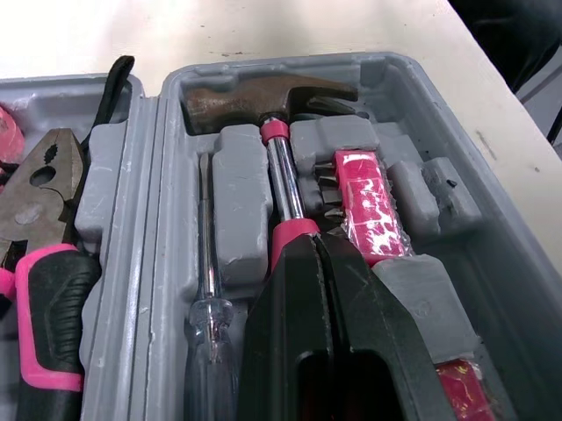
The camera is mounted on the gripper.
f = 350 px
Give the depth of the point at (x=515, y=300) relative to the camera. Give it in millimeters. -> 100 millimeters.
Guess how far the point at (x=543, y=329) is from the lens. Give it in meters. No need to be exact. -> 0.09 meters.
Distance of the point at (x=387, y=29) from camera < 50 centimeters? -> Yes.
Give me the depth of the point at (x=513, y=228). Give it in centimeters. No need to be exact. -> 11 centimeters.
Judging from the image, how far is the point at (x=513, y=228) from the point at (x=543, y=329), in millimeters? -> 30 millimeters.
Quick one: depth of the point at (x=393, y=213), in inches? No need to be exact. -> 4 inches.
